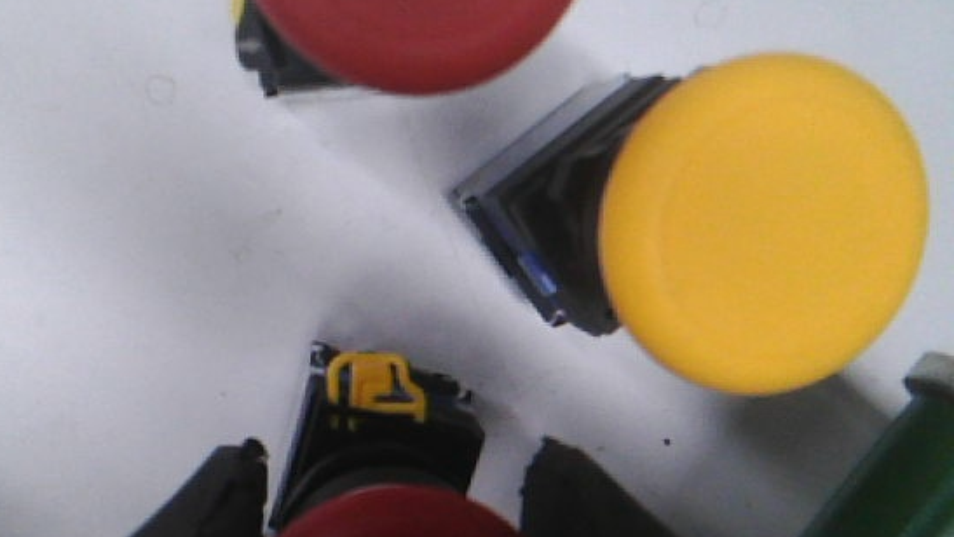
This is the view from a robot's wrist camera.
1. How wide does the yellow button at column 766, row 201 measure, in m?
About 0.04m
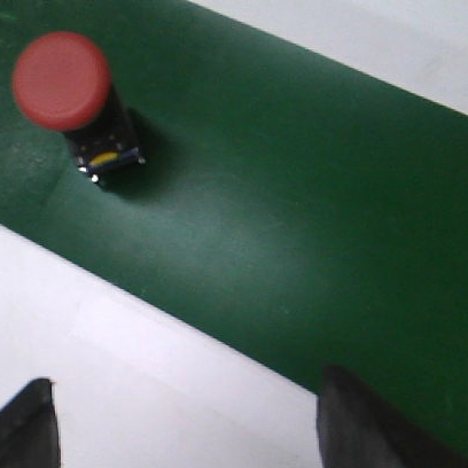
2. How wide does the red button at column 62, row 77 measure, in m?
About 0.04m
